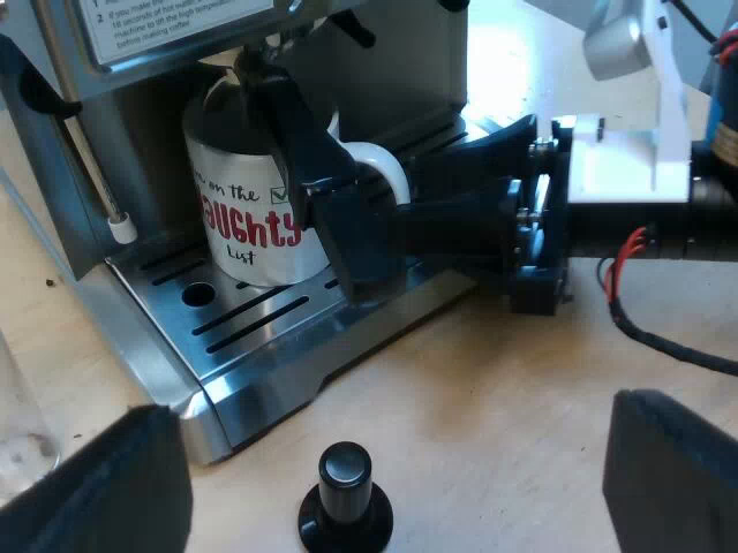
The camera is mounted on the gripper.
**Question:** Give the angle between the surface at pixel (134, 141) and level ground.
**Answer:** approx. 90 degrees

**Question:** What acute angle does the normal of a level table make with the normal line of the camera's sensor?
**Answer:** approx. 43 degrees

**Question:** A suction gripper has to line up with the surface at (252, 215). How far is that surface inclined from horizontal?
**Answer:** approx. 89 degrees

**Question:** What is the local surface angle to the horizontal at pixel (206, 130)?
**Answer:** approx. 14 degrees

